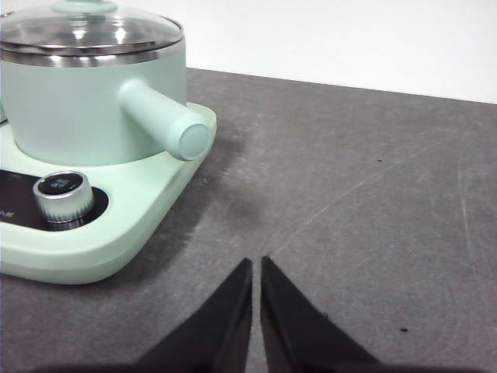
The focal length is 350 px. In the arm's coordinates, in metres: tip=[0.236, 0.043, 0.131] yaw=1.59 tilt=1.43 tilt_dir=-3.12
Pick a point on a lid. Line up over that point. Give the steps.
Lid: pixel (71, 27)
Spot straight below the gripper: below the image
Error right in the image ≈ -0.136 m
Error up in the image ≈ 0.188 m
Image right, in the arm's axes = (cos(yaw), sin(yaw)) = (cos(1.59), sin(1.59)) = (-0.019, 1.000)
Image up, in the arm's axes = (-sin(yaw), cos(yaw)) = (-1.000, -0.019)
Move = error right × image right + error up × image up = -0.136 × (-0.019, 1.000) + 0.188 × (-1.000, -0.019) = (-0.185, -0.140) m
New position = tip + move = (0.236, 0.043) + (-0.185, -0.140) = (0.051, -0.097) m
Distance to move = √((-0.185)² + (-0.140)²) = 0.232 m
Lined up to begin with (within 0.02 m)? 0.232 ≥ 0.02, so no
